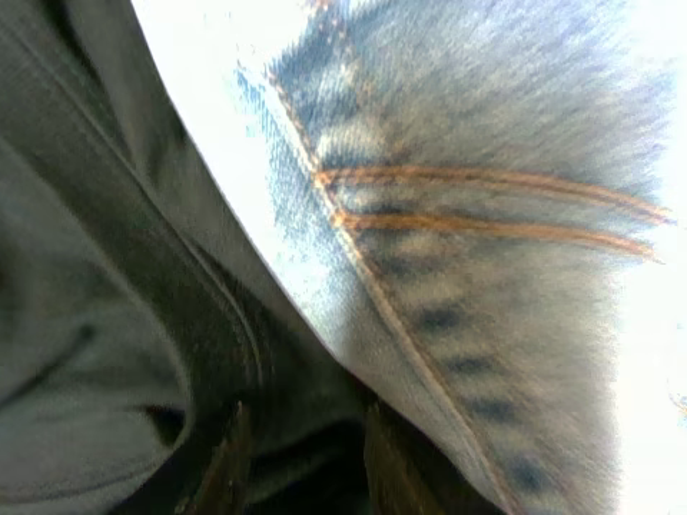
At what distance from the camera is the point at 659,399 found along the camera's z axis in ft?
0.32

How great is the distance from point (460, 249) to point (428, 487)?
0.05 metres

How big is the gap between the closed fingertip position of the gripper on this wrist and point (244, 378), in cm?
1.9

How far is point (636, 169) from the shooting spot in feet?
0.30

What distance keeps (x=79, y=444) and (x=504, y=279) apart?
10.7cm

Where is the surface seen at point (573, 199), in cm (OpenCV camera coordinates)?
(4.5, -1.1, 9.4)

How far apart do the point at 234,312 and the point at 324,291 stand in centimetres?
2.2

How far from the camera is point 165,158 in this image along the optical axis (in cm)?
10.2

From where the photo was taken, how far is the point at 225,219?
102 millimetres

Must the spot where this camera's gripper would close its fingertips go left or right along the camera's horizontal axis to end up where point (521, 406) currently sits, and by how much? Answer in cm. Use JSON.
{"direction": "right", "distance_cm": 4.4}

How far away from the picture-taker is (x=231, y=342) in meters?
0.10

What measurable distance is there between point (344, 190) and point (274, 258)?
0.02 meters

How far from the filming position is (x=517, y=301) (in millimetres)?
98

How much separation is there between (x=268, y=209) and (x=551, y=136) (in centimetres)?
5.8

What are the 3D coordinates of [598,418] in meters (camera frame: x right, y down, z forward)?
(0.052, 0.033, 0.098)

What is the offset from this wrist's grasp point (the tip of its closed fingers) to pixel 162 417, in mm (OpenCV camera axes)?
(-35, 3, 12)

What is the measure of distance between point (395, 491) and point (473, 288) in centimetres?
4.2

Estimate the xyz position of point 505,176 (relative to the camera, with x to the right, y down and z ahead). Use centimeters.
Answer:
(3.2, -1.6, 9.4)

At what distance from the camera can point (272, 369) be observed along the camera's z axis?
0.343 ft

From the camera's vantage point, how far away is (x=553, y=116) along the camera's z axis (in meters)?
0.09

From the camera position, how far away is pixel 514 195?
0.10 meters
